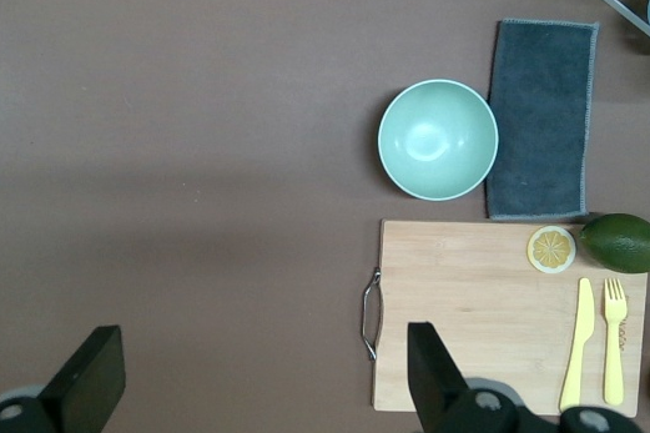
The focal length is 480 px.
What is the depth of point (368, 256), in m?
0.587
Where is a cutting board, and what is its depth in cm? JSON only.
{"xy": [463, 277], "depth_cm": 57.9}
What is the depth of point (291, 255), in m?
0.586
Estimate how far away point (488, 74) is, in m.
0.578
